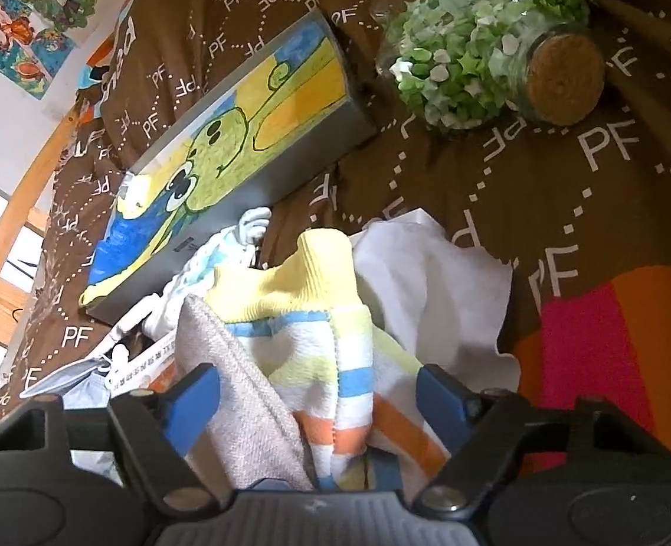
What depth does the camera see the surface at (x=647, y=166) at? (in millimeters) 151 mm.
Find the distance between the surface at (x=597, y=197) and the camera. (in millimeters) 161 mm.
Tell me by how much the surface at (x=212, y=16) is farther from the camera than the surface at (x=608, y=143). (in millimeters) 360 mm.
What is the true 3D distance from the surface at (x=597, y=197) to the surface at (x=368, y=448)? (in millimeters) 140 mm.
